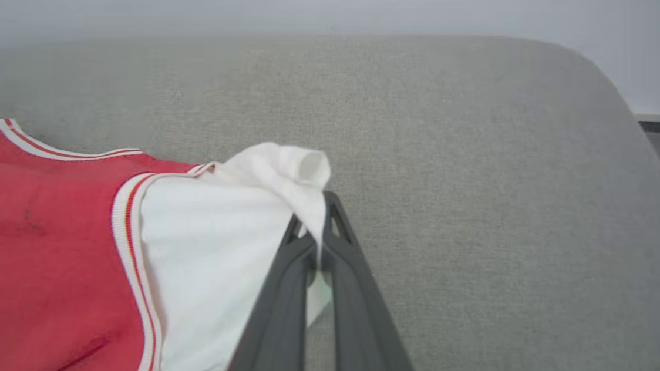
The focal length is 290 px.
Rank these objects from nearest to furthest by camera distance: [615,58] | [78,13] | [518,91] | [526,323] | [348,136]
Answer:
[526,323], [348,136], [518,91], [78,13], [615,58]

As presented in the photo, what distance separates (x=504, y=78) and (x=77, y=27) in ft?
2.433

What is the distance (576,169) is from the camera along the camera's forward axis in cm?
25.5

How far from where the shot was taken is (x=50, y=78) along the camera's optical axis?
316 millimetres

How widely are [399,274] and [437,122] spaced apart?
149 millimetres

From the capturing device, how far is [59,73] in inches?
12.63

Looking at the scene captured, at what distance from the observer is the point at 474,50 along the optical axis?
33.9 centimetres

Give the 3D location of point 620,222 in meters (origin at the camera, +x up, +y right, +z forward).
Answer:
(-0.030, 0.235, 0.233)

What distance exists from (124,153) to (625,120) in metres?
0.487

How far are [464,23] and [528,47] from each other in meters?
0.188

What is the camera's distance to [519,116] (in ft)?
0.926

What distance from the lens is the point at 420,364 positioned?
0.599 ft

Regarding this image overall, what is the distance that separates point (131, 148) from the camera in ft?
0.838

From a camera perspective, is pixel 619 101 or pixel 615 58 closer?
pixel 619 101

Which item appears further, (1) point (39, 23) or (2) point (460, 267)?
(1) point (39, 23)

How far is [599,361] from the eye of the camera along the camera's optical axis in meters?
0.186

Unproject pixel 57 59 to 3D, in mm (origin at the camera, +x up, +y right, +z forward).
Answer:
(165, -355, 340)

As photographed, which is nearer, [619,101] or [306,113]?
[306,113]

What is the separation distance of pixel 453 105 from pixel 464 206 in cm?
10.9

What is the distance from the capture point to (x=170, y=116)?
0.275 m

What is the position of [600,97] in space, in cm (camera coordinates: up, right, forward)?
(9.4, 28.9, 30.7)

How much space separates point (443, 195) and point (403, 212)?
0.123ft

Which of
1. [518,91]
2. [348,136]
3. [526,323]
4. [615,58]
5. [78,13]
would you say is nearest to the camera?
[526,323]
